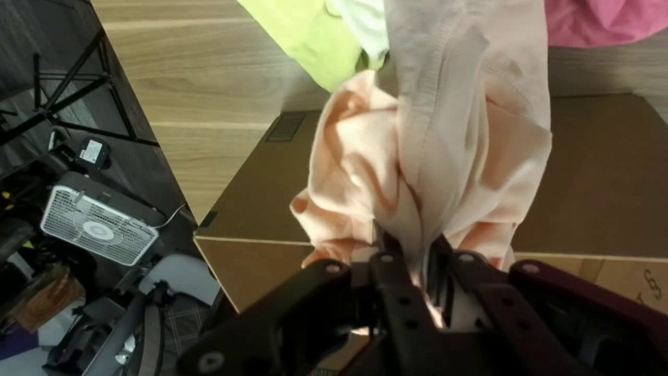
Relative to the camera, is the spot at pixel (x=165, y=247) farther off than the spot at pixel (x=116, y=354)?
a) Yes b) No
-> a
Relative to the camera, is the spot at pixel (x=367, y=56) farther off than the spot at pixel (x=495, y=298)?
a) Yes b) No
-> a
Relative to the camera, is the spot at pixel (x=59, y=40) farther off than the spot at pixel (x=415, y=198)?
a) No b) Yes
-> b
The spot at pixel (x=207, y=197) is how far from the camera?
a) 0.53 m b) 0.75 m
-> b
Work out how far the spot at pixel (x=116, y=354) is from the spot at pixel (x=415, y=198).
a) 1.60 m b) 0.81 m
-> a
How distant is the spot at pixel (x=367, y=56) from the spot at pixel (x=165, y=247)?
a) 9.57 m b) 3.35 m c) 5.67 m d) 1.99 m
-> d
